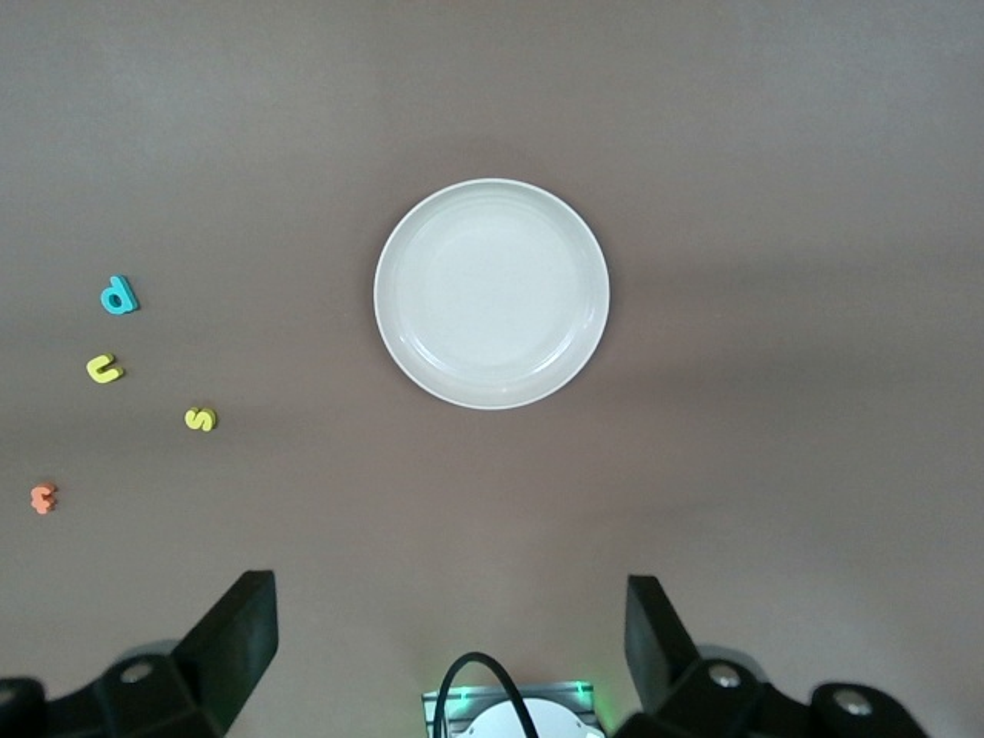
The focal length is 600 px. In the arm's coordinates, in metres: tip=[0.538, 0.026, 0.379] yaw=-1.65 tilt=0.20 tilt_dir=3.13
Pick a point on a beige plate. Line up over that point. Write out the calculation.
Beige plate: pixel (492, 292)
Going straight down, the gripper lands at: (473, 305)
Gap right in the picture ~ 0.017 m
Gap up in the picture ~ 0.011 m
Picture right, in the arm's axes = (cos(yaw), sin(yaw)) = (cos(-1.65), sin(-1.65)) = (-0.079, -0.997)
Picture up, in the arm's axes = (-sin(yaw), cos(yaw)) = (0.997, -0.079)
Move = gap right * picture right + gap up * picture up = 0.017 * (-0.079, -0.997) + 0.011 * (0.997, -0.079) = (0.010, -0.018) m
New position = tip + move = (0.538, 0.026) + (0.010, -0.018) = (0.548, 0.008) m
Distance to move = sqrt(0.010**2 + (-0.018)**2) = 0.021 m
Lined up before moving (within 0.02 m)? 0.021 >= 0.02, so no
